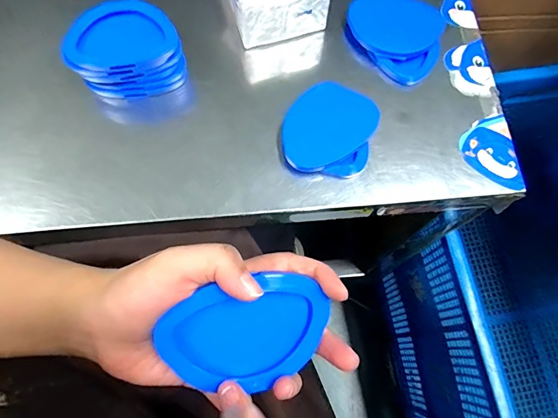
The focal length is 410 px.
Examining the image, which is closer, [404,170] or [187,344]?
[187,344]

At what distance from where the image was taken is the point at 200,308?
0.748 feet

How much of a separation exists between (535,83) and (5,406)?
2.747ft

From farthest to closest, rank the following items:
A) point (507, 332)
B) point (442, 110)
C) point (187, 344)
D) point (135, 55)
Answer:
point (507, 332), point (442, 110), point (135, 55), point (187, 344)

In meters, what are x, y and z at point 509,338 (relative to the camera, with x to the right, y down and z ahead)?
(0.568, 0.319, 1.023)

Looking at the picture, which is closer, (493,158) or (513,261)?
(493,158)

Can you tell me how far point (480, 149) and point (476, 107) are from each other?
0.046 metres

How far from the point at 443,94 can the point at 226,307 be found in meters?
0.315

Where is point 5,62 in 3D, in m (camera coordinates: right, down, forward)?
(-0.276, -0.148, 0.418)

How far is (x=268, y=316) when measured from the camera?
0.788 ft

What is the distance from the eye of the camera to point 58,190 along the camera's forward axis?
1.243 ft

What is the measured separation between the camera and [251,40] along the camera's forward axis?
0.418 meters

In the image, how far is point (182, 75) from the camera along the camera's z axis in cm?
40.6

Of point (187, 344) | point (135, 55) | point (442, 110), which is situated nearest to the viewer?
point (187, 344)

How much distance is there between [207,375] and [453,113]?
13.02 inches

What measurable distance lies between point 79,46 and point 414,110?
1.053ft

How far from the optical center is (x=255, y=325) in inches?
9.43

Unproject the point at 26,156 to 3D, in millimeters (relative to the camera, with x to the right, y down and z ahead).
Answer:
(-236, -49, 387)

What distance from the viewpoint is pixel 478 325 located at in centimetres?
57.4

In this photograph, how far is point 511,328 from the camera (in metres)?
1.022

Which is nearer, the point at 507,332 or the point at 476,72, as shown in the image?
the point at 476,72

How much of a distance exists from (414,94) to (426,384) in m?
0.678

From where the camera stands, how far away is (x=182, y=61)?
1.296ft
